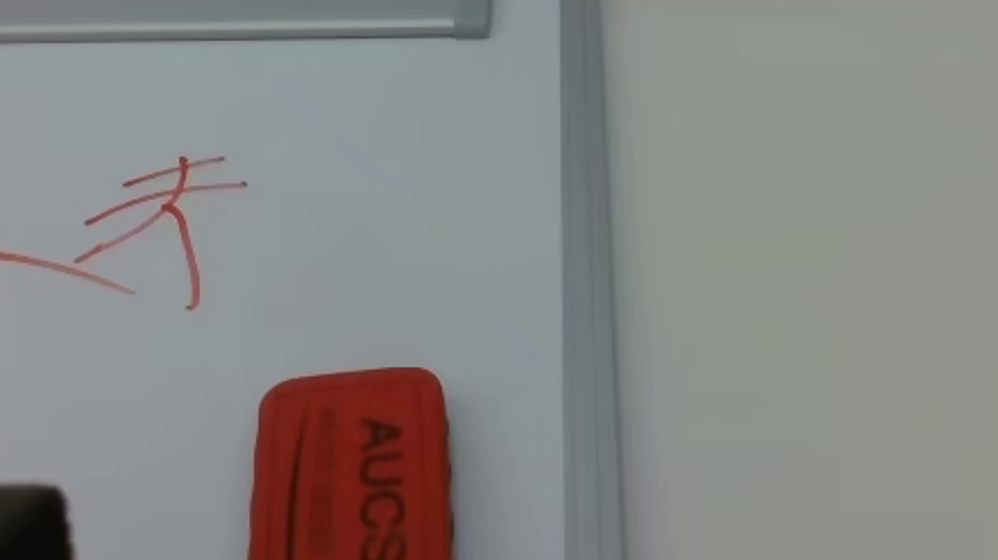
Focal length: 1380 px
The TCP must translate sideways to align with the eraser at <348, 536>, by 5 cm left.
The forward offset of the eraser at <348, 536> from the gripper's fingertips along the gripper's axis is 22 cm.
